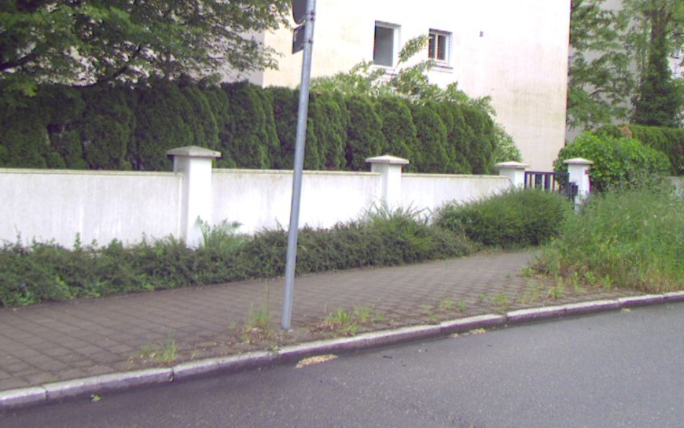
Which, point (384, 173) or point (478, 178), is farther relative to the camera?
point (478, 178)

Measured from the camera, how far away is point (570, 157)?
17510mm

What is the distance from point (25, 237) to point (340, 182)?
5.01m

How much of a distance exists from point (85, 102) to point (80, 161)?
68 centimetres

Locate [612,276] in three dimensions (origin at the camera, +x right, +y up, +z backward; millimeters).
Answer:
(3183, -702, -9729)

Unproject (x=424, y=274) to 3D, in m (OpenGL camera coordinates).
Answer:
(0.99, -0.71, -9.83)

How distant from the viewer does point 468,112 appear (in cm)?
1479

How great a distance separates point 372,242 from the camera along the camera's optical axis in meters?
10.8

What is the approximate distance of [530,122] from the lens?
938 inches

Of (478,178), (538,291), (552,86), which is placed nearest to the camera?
(538,291)

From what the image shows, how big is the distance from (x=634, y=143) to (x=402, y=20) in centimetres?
623

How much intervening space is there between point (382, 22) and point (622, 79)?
20257 millimetres

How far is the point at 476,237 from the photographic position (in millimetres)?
13217

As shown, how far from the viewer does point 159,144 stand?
31.2 feet

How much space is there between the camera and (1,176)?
25.4 ft

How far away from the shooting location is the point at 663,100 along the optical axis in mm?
29412

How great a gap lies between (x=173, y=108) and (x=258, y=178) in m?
1.51

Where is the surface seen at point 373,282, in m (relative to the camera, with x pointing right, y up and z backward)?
(0.34, -0.74, -9.02)

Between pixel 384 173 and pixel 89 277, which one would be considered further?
pixel 384 173

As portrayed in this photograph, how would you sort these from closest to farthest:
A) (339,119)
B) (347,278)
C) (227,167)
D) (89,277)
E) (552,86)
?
(89,277)
(347,278)
(227,167)
(339,119)
(552,86)

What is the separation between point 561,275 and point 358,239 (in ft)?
8.64

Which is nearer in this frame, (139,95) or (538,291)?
(538,291)

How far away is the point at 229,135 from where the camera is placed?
1067cm
